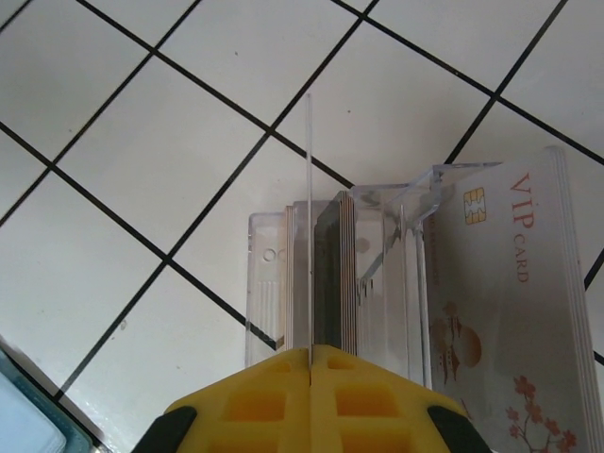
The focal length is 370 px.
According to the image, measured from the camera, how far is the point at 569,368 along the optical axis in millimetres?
92

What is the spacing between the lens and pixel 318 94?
0.771 feet

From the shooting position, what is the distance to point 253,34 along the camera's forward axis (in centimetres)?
24.6

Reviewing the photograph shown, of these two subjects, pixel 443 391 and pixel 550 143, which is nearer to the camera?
pixel 443 391

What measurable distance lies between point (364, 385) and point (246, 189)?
0.171 meters

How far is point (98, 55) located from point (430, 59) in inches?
8.65

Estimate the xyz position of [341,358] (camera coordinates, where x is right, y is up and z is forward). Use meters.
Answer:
(0.009, -0.028, 0.082)

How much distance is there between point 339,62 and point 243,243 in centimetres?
13.1

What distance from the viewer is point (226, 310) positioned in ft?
0.699

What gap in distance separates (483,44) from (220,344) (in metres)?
0.246

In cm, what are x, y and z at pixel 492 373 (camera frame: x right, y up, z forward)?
(5.8, -4.3, 11.2)

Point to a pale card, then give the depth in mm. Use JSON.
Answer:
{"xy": [510, 284], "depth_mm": 108}

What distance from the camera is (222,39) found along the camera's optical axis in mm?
246

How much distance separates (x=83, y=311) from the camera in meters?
0.217

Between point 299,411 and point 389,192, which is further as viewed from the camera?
point 389,192

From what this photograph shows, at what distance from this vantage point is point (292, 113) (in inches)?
9.20

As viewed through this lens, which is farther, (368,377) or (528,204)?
(528,204)

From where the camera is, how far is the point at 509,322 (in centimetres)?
10.8
